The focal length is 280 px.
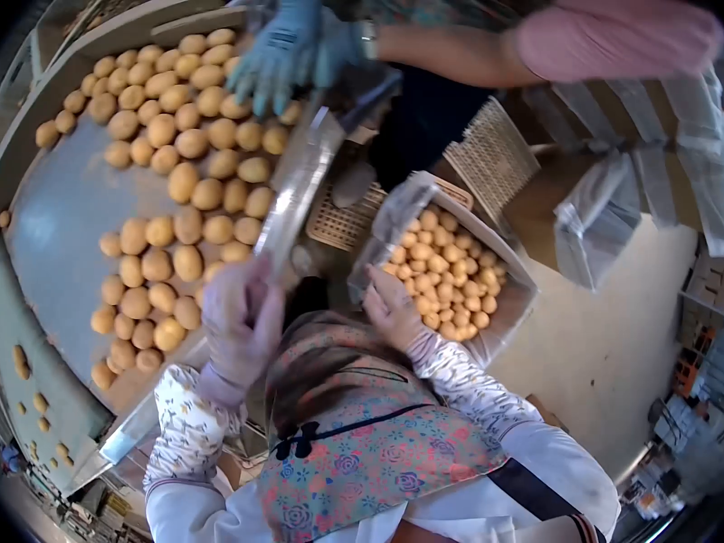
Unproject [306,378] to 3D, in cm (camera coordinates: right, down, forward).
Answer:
(-10.6, 20.1, 49.5)

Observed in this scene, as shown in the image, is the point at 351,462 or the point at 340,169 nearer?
the point at 351,462

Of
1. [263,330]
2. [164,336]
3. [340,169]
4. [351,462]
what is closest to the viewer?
[351,462]

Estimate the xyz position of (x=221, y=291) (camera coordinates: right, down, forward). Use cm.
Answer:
(-13.2, 1.9, 23.9)

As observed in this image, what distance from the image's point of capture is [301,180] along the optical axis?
300 millimetres

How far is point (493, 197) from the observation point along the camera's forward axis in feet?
3.276

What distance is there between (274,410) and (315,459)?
0.258m

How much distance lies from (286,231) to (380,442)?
24.1 centimetres

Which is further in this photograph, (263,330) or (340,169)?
(340,169)

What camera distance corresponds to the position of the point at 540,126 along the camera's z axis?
979mm

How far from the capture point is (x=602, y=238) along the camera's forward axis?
0.749 m

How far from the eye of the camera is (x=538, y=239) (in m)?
0.984

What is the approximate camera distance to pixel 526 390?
71.47 inches

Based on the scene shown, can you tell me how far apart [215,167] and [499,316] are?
80.9 cm

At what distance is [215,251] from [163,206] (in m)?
0.104

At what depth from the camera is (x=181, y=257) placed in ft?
1.054

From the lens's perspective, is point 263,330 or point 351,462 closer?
point 351,462

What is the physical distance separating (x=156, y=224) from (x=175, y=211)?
1.30 inches

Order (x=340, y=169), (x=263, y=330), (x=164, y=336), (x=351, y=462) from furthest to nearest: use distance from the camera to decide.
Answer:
(x=340, y=169) → (x=164, y=336) → (x=263, y=330) → (x=351, y=462)

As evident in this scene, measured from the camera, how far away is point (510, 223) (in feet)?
3.411

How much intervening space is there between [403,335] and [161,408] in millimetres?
376

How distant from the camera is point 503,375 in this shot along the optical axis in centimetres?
162.9

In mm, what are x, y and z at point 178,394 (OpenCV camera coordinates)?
(-200, 132, 234)
